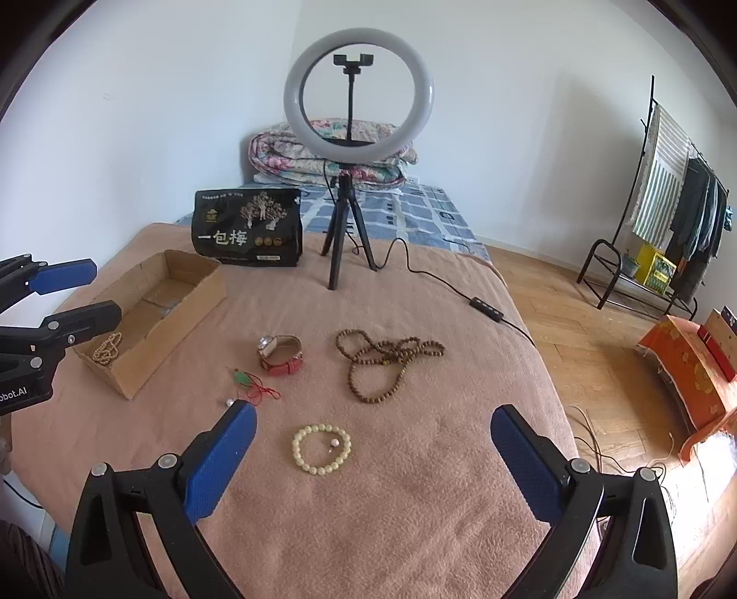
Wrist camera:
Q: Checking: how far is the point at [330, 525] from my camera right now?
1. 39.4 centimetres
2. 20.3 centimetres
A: 2. 20.3 centimetres
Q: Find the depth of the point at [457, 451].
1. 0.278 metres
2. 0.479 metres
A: 1. 0.278 metres
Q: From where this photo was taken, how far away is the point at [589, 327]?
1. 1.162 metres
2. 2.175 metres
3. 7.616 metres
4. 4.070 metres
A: 1. 1.162 metres
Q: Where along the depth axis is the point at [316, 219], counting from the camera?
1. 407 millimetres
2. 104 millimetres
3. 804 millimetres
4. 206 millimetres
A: 3. 804 millimetres
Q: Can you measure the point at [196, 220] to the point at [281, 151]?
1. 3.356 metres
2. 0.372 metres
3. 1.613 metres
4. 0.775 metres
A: 4. 0.775 metres
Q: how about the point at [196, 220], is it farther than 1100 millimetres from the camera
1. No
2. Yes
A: 1. No
